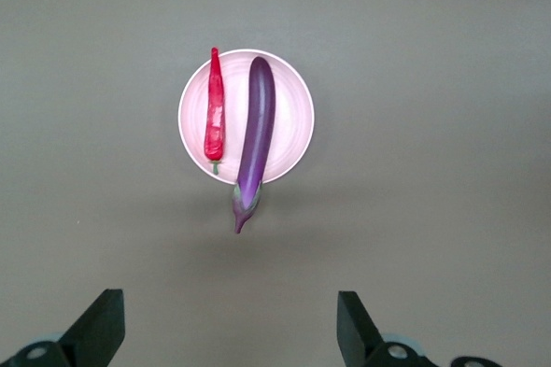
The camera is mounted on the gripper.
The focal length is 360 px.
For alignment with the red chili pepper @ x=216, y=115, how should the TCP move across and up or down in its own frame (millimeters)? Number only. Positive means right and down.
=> [-46, -97]
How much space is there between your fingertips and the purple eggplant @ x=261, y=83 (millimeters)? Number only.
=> 359
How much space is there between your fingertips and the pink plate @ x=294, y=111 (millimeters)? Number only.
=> 407
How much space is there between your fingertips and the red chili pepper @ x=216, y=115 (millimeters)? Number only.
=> 384
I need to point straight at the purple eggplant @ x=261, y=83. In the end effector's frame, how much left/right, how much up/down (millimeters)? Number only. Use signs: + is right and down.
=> [19, -138]
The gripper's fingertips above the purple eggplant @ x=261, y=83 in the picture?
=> no
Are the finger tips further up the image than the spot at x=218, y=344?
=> yes
